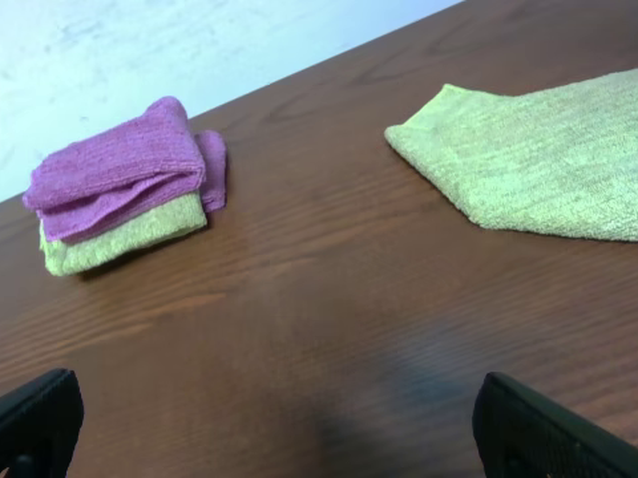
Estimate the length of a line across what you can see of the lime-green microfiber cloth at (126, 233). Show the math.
Physical span ≈ 14.1 cm
Endpoints: (44, 252), (205, 217)
Span in the image = √((205 - 44)² + (252 - 217)²) = 165 px
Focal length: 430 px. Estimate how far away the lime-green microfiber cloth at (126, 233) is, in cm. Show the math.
Distance from the camera = focal length · physical span / span in the image = 430 · 14.1 / 165 = 36.7 cm
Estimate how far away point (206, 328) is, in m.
0.313
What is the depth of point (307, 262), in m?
0.327
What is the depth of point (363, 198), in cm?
35.6
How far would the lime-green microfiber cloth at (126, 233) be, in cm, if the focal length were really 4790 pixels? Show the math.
Distance from the camera = focal length · physical span / span in the image = 4790 · 14.1 / 165 = 409.3 cm
